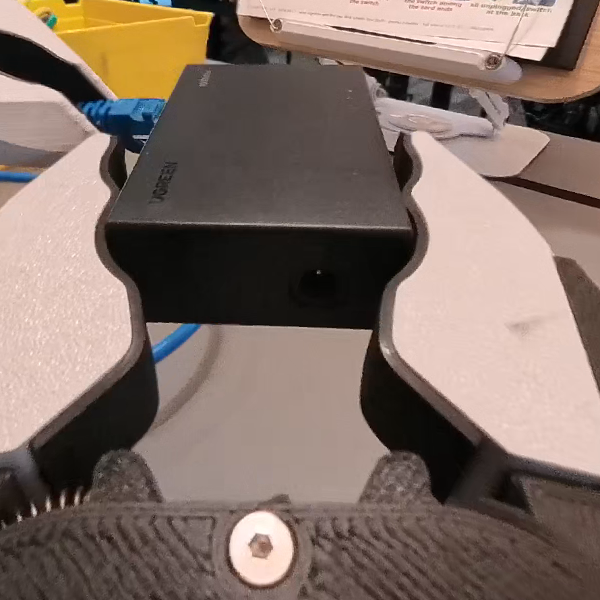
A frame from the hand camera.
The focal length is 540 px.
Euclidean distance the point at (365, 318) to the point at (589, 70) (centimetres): 33.7
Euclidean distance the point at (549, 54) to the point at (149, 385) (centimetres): 37.5
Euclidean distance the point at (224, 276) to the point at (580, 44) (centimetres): 35.5
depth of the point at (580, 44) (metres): 0.343
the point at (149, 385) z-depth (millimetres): 81
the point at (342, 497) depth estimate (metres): 0.207
